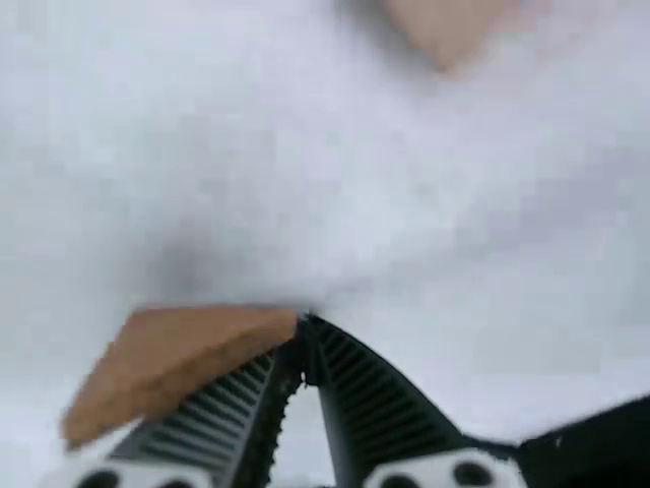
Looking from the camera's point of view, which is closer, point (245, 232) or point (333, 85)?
point (333, 85)

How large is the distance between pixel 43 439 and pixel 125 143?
118 mm

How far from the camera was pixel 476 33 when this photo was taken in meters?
0.08

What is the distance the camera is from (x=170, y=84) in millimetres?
81

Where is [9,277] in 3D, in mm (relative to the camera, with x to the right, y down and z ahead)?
(-73, 7, 106)

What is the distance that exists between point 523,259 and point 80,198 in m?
0.10

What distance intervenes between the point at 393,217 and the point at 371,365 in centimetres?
3.4

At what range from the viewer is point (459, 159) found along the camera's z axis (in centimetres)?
9.3

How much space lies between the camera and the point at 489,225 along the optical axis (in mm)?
105

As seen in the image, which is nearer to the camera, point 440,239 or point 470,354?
point 440,239

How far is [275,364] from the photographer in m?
0.10

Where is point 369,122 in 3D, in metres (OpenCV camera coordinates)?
(0.008, -0.023, 0.086)

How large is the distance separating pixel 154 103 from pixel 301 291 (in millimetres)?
55

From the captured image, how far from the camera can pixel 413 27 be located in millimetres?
77

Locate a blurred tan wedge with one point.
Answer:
(173, 356)

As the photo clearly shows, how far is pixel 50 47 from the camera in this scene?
7.6cm

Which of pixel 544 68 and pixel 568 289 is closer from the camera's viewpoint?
pixel 544 68

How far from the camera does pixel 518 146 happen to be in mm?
92
